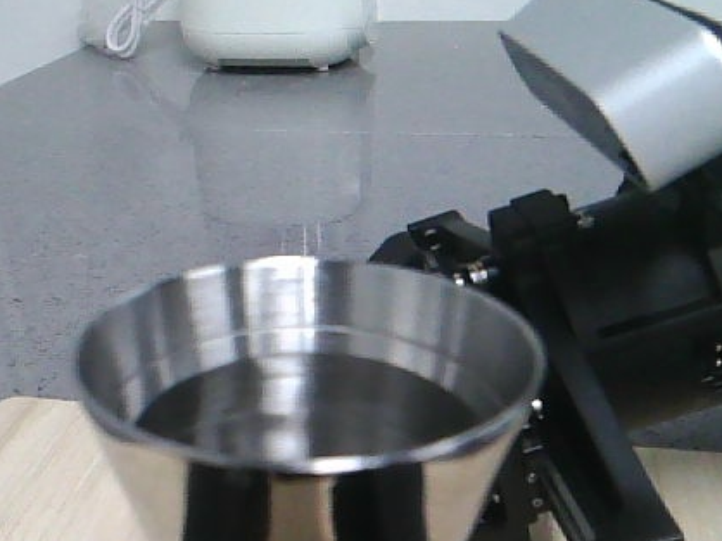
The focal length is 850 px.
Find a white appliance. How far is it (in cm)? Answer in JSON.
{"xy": [234, 28], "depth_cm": 89.3}
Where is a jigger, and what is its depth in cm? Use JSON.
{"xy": [310, 417], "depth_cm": 10.6}
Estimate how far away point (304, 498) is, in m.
0.07
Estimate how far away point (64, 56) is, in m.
1.02
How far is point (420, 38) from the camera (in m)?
1.07
